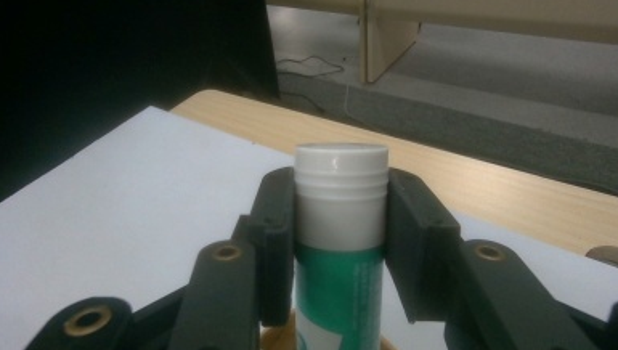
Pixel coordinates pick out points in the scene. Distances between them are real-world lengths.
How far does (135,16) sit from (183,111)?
1.925ft

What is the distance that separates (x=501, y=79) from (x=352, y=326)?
1.953 meters

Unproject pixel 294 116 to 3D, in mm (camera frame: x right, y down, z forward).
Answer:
(-20, -79, 470)

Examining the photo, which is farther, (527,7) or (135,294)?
(527,7)

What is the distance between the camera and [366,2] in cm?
145.8

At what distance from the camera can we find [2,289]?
293mm

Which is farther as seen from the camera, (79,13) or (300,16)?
(300,16)

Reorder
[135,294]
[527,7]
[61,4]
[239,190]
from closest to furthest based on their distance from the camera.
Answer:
[135,294]
[239,190]
[61,4]
[527,7]

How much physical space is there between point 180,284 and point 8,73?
730 millimetres

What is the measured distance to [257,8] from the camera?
124.9cm

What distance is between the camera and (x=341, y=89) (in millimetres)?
1784

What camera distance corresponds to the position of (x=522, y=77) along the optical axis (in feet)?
5.594

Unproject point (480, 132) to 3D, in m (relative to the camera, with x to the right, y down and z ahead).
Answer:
(0.730, -0.181, 1.481)

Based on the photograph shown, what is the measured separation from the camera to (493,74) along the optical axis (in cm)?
175.3

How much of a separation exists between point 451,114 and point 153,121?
1398mm

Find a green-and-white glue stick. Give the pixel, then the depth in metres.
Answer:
[337,244], 0.078 metres

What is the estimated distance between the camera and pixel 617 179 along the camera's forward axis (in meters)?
1.216

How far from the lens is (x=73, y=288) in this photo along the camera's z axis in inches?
11.28
